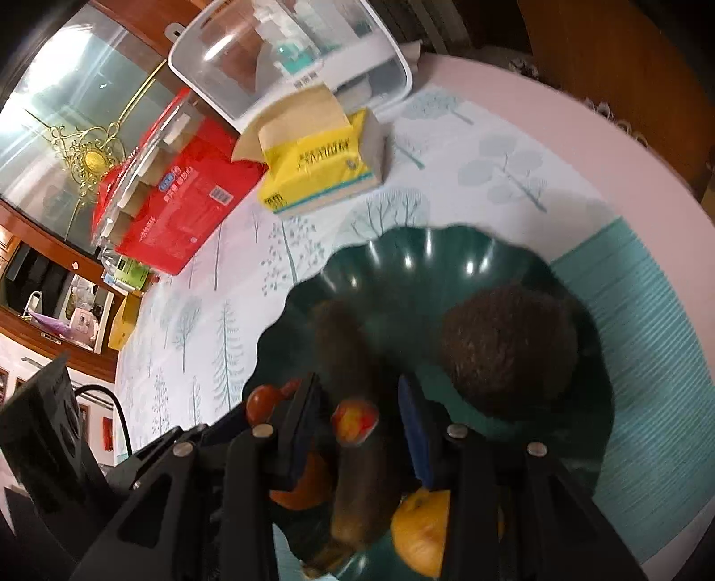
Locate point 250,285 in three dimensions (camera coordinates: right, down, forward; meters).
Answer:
(-0.124, -0.025, 0.293)

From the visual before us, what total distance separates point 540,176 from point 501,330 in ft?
0.528

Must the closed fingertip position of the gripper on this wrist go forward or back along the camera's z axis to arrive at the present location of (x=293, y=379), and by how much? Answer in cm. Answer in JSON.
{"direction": "forward", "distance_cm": 6.3}

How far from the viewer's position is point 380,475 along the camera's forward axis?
0.114m

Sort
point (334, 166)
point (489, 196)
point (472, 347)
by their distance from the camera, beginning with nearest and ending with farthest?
1. point (472, 347)
2. point (489, 196)
3. point (334, 166)

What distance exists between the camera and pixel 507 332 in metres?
0.091

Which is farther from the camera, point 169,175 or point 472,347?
point 169,175

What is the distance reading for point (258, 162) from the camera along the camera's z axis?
15.76 inches

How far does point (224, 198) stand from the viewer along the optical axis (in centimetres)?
39.0

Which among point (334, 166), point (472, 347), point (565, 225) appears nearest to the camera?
point (472, 347)

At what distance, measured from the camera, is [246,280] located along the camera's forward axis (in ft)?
0.988

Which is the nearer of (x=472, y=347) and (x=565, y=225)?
(x=472, y=347)

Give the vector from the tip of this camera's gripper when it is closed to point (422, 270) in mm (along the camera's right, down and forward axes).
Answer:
(40, -60, 43)

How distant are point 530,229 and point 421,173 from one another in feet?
0.377

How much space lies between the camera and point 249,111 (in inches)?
10.47

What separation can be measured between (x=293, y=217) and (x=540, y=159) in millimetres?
265

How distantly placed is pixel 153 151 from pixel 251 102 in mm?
170

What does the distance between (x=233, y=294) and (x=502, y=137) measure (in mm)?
340

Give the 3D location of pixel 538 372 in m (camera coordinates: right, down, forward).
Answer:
(0.066, 0.024, 0.082)

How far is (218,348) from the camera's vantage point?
0.284m

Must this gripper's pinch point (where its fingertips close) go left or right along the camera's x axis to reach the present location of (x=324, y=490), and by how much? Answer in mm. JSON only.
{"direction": "left", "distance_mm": 22}

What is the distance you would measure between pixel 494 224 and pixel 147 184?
466 millimetres

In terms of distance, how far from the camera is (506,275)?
137 mm

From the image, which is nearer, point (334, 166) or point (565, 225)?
point (565, 225)

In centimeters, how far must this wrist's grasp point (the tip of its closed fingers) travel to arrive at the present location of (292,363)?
8.8

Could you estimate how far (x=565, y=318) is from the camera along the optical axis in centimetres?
8.7

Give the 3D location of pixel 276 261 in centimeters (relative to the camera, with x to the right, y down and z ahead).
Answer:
(-8.9, -4.9, 28.2)
